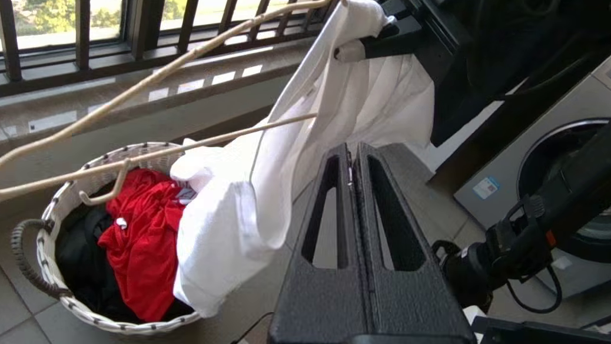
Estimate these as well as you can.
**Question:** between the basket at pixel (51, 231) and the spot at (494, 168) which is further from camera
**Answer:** the spot at (494, 168)

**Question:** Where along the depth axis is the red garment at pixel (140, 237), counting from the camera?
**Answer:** 66 cm

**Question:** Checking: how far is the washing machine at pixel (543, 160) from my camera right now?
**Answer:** 131 cm

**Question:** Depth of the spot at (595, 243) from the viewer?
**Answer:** 120 cm

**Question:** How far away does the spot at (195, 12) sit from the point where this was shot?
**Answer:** 95 cm

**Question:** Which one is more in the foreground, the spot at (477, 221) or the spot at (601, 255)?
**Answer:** the spot at (601, 255)

